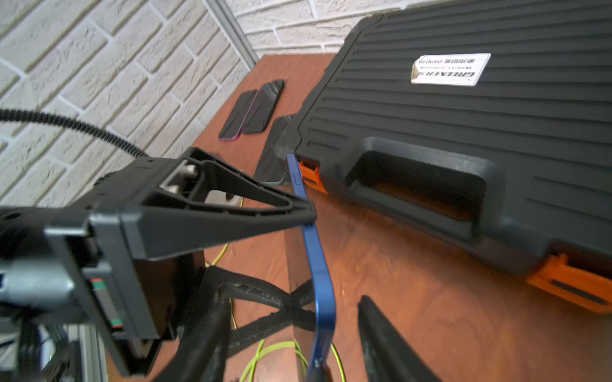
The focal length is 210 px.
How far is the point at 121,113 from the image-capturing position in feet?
1.739

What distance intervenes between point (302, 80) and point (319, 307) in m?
0.475

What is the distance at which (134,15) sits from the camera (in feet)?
1.617

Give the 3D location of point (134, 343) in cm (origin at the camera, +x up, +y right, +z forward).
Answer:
(-7.6, -8.3, 11.2)

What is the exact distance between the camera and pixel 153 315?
3.93 inches

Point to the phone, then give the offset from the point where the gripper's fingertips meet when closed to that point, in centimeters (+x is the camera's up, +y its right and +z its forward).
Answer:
(313, 252), offset (2.2, 0.8, 0.7)

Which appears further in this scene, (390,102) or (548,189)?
(390,102)

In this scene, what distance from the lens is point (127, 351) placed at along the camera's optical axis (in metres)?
0.112

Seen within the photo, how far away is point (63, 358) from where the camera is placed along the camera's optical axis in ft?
1.296

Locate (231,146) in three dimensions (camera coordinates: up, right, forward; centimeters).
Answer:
(8.8, -14.7, 49.4)

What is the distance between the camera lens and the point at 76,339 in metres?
0.413

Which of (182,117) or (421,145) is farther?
(182,117)

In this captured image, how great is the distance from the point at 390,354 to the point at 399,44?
1.007 ft

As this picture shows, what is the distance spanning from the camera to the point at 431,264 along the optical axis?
0.212m

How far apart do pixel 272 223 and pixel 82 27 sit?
0.640 meters

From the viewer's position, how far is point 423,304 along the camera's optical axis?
201mm

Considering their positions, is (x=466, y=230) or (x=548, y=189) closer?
(x=548, y=189)
